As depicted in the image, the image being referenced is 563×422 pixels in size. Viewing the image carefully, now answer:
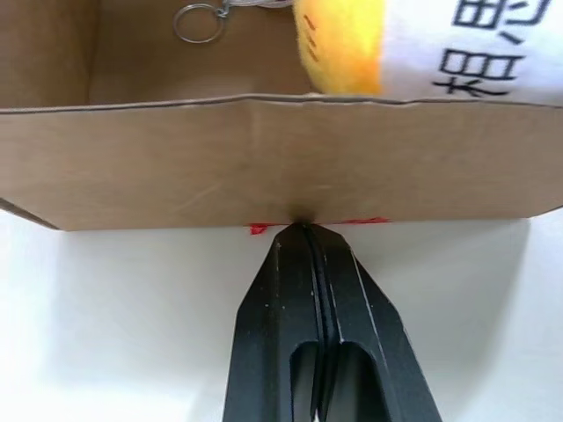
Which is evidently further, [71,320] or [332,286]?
[71,320]

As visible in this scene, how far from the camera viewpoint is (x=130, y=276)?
102 mm

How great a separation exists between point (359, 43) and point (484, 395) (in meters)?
0.096

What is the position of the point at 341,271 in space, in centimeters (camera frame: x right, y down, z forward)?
(1.2, 1.2, 6.9)

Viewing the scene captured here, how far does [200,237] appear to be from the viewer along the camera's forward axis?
102 mm

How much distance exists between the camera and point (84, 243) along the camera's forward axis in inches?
4.13

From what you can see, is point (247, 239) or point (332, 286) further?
point (247, 239)

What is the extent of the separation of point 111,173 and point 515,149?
0.248 ft

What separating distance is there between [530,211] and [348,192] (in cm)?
6.4

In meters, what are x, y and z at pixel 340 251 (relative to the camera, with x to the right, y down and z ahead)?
(0.013, 0.008, 0.073)

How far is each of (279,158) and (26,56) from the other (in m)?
0.084

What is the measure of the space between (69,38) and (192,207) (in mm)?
81

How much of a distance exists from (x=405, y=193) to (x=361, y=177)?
1.5 cm

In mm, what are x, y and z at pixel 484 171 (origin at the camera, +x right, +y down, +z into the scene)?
(41, -8, 69)

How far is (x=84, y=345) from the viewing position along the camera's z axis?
0.098 meters

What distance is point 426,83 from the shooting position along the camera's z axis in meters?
0.066

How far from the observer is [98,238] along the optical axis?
0.343ft

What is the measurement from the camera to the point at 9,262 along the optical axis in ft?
0.342

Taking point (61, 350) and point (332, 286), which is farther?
point (61, 350)

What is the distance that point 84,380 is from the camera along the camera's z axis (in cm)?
9.6

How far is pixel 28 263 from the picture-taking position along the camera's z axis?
0.104m
